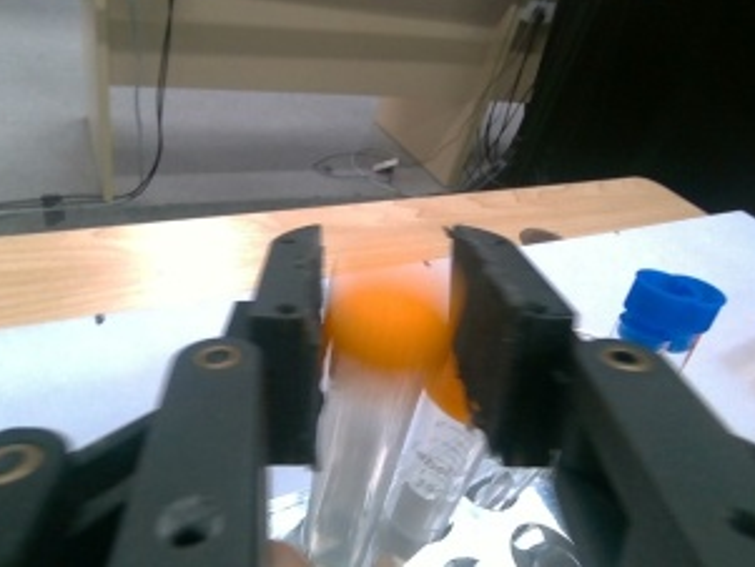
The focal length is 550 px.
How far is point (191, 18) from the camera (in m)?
1.302
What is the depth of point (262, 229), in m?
0.390
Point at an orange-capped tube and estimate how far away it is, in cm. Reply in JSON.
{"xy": [369, 410], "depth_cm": 10.0}
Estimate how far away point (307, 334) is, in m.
0.080
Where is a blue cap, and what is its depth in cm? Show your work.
Position in the image: (673, 302)
Edge pixels: (628, 298), (712, 326)
Size in pixels = √((712 - 628)² + (326 - 298)²) = 89 px
Physical size ≈ 2.5 cm
Depth = focal length · physical size / size in pixels = 550 · 2.5 / 89 = 15.4 cm
